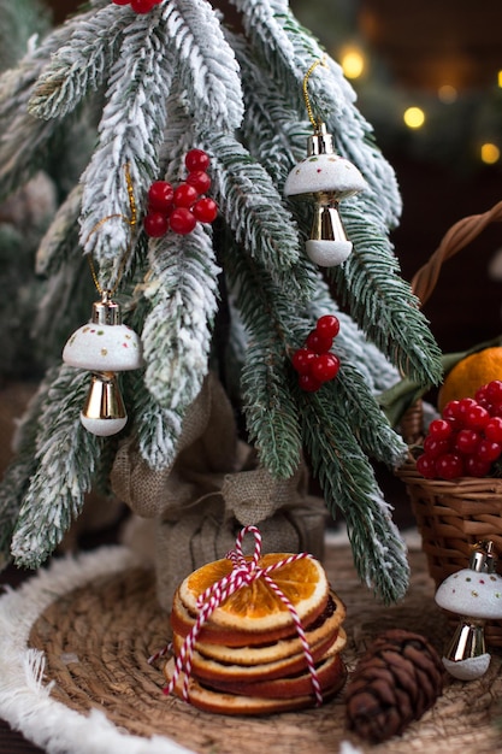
Prompt: Need depth of the mushroom-shaped ornament at [104, 365] from the camera.
a: 114 centimetres b: 26 centimetres c: 54 centimetres
Response: c

Prompt: So how far is the pine cone at [393, 685] from the gold ornament string at [128, 249]?
a: 21 centimetres b: 47 centimetres c: 10 centimetres
Response: a

Prompt: Tell me the distance from the viewpoint to the red and white striped twine at [225, 591].
a: 56 centimetres b: 120 centimetres
Response: a

